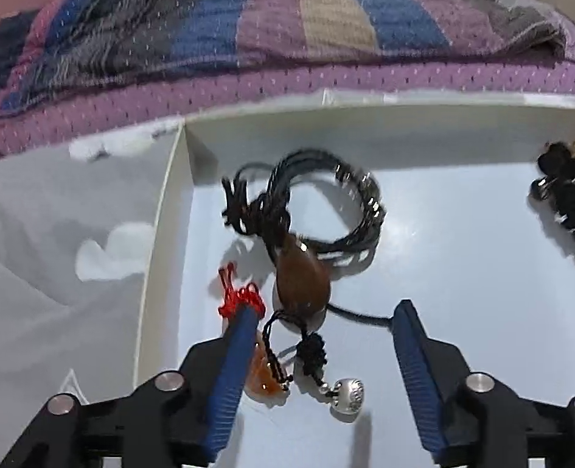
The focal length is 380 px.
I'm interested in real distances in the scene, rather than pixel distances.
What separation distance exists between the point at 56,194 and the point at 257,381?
7.57 inches

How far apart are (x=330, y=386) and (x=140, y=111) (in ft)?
2.617

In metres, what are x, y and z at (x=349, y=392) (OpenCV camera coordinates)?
(0.025, 0.067, 0.149)

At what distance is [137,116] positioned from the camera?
0.777m

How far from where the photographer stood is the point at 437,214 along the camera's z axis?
197mm

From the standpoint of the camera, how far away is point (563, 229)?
18.1cm

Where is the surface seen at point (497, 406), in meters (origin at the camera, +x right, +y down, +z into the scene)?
(0.042, 0.036, 0.062)

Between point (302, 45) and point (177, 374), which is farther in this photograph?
point (302, 45)

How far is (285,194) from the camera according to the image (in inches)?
8.14

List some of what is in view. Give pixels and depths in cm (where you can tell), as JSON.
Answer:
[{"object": "brown teardrop pendant", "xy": [302, 285], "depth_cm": 16.7}, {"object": "red knot charm", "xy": [241, 300]}, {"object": "white tray", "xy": [445, 117], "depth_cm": 20.7}, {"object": "black braided bracelet", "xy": [324, 209]}]

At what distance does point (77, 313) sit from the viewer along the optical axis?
181 mm

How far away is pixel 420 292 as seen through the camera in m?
0.172

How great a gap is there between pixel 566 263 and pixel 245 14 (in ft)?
3.167

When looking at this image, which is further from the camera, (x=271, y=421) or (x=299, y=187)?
(x=299, y=187)

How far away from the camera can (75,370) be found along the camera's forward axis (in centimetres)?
16.3

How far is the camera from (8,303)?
18.7cm

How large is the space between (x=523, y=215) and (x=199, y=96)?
73.3 cm

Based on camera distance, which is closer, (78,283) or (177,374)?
(177,374)
